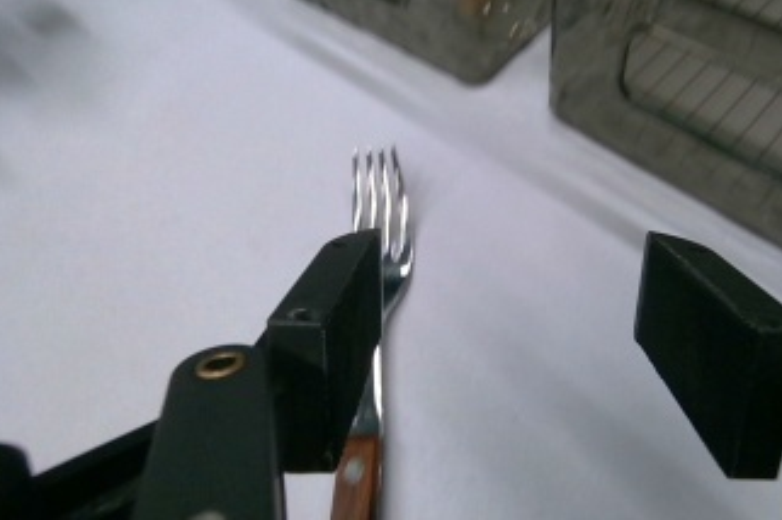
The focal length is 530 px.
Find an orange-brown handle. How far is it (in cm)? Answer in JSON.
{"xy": [358, 479], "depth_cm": 15.2}
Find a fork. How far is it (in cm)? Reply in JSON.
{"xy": [377, 198], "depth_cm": 21.6}
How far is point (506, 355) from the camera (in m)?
0.17
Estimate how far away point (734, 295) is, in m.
0.08
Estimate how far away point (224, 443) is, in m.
0.05
